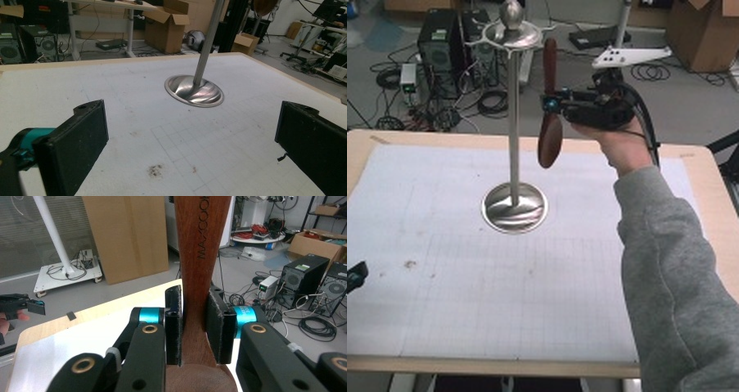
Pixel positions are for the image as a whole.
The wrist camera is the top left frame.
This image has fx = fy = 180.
Question: In terms of distance to the camera, which is greater: the point at [260, 82] or the mat at [193, 159]?
Options: the mat at [193, 159] | the point at [260, 82]
Answer: the point at [260, 82]

Question: distance camera the point at [228, 59]
Options: 1.017 m | 0.707 m | 0.491 m
Answer: 0.707 m

Question: Give the depth of the point at [282, 77] relative to the camera.
Options: 1.195 m | 0.657 m | 0.361 m | 0.199 m
Answer: 0.657 m

Question: What depth does the camera see the point at [78, 18] at?
Options: 3.545 m | 5.070 m | 2.479 m | 1.734 m
Answer: 1.734 m

Question: I'm trying to tell which is farther from the camera, the point at [254, 107] or the point at [276, 82].
Options: the point at [276, 82] | the point at [254, 107]
Answer: the point at [276, 82]

Question: Looking at this photo, what's the depth of the point at [277, 115]?
Options: 0.416 m | 0.896 m | 1.928 m | 4.148 m
Answer: 0.416 m

Question: how far away is the mat at [193, 159] from the point at [228, 59]
Options: 0.540 m | 0.262 m
Answer: 0.540 m

